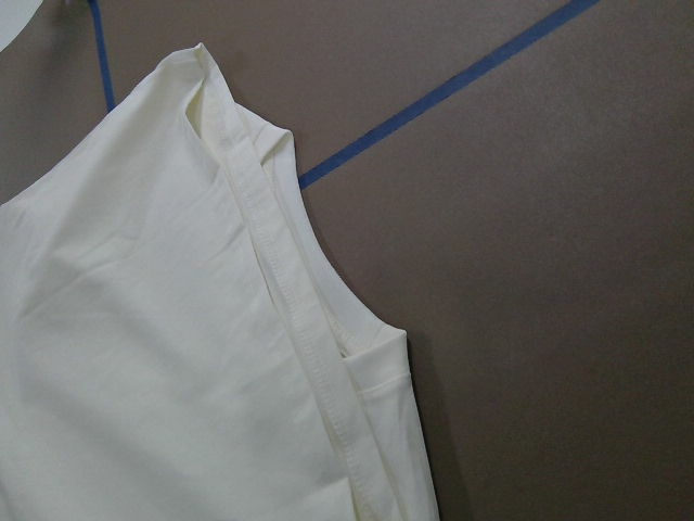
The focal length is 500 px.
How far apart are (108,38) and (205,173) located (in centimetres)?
23.2

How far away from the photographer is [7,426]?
0.383 metres

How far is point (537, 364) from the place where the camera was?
23.7 cm

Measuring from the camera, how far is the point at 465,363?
25.3 cm

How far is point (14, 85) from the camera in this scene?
0.559m

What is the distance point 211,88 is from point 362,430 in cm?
28.7

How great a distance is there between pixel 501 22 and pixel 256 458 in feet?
0.958

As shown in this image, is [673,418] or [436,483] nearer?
[673,418]

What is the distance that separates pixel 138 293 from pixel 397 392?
0.696 ft

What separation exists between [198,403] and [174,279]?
0.296 ft

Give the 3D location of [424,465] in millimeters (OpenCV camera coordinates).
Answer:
(37, 100, 244)

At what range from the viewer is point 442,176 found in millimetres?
287

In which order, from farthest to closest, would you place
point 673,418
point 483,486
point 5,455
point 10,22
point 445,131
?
1. point 10,22
2. point 5,455
3. point 445,131
4. point 483,486
5. point 673,418

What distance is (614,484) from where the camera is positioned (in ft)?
0.692

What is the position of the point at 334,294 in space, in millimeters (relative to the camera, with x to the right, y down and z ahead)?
(-8, 21, 297)

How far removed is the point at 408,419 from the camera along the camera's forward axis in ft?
0.823

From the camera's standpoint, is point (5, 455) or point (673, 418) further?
point (5, 455)

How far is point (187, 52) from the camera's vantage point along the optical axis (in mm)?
420

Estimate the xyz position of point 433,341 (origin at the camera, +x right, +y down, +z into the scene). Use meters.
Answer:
(0.045, 0.043, 0.264)

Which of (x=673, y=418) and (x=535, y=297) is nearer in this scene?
(x=673, y=418)

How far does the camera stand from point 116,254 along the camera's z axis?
39.5cm

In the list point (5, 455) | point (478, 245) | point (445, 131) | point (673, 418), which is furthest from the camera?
point (5, 455)

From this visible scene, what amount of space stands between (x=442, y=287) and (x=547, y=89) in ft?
0.397
